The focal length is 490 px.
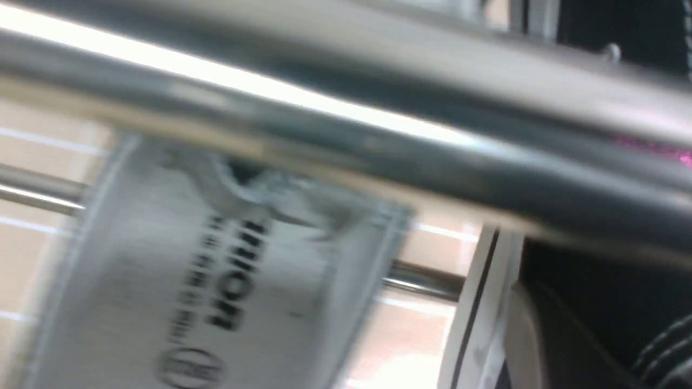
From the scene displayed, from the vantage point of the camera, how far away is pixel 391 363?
9.25 inches

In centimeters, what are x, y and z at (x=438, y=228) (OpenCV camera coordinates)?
(4.2, 1.3, 24.8)

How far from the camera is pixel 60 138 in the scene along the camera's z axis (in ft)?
0.771

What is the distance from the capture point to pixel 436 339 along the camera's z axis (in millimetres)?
239

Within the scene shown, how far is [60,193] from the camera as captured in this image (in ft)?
0.768

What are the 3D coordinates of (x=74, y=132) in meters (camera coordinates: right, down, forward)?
(-0.135, -0.034, 0.236)

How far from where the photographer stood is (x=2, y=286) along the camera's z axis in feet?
0.745

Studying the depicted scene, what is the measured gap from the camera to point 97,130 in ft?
0.778

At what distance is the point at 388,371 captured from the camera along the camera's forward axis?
23.4cm

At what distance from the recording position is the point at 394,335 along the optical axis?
0.780 ft

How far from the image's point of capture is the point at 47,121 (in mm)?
236
